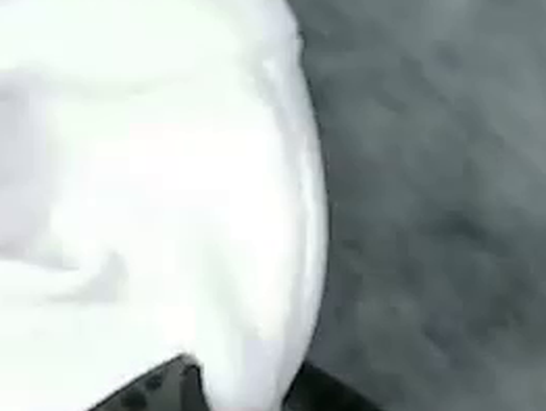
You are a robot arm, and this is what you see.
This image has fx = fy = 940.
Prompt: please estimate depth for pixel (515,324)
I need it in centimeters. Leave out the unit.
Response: 14.3

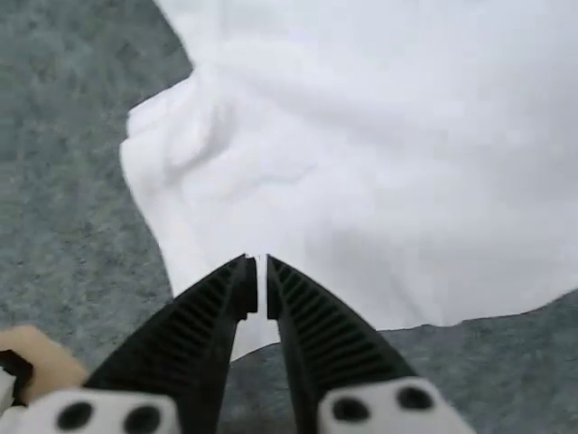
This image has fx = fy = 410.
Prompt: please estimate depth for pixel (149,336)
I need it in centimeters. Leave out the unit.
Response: 9.5

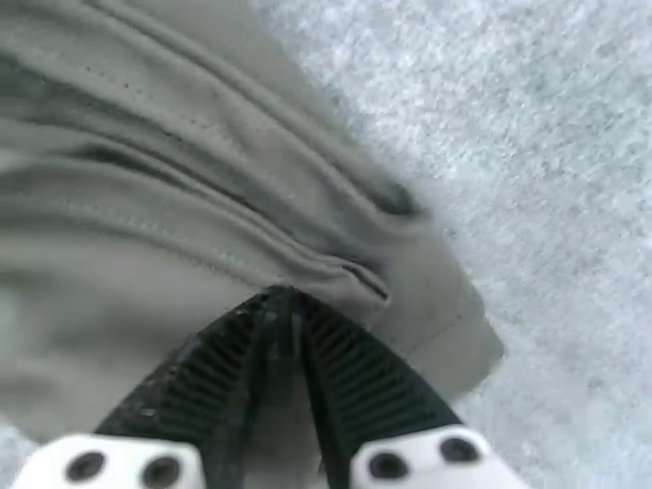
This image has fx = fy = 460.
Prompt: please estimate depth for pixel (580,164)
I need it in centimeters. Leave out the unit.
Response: 13.2

